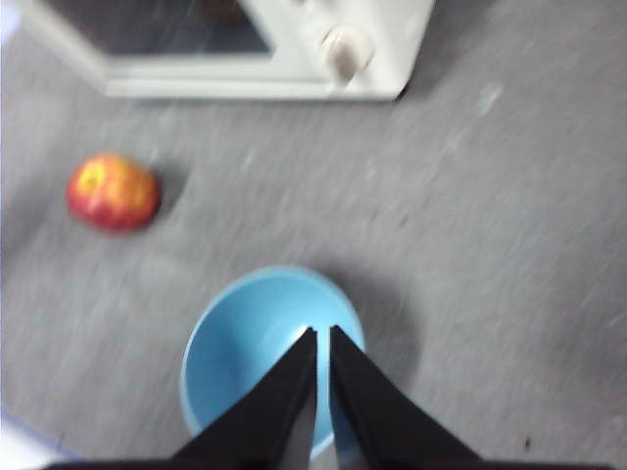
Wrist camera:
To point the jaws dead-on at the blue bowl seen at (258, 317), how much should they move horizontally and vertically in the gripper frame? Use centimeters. 4.6 centimeters to the left / 10.0 centimeters down.
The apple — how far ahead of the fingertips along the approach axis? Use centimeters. 26.9 centimeters.
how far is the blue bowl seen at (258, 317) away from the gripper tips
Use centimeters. 20.4 centimeters.
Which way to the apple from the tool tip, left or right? Left.
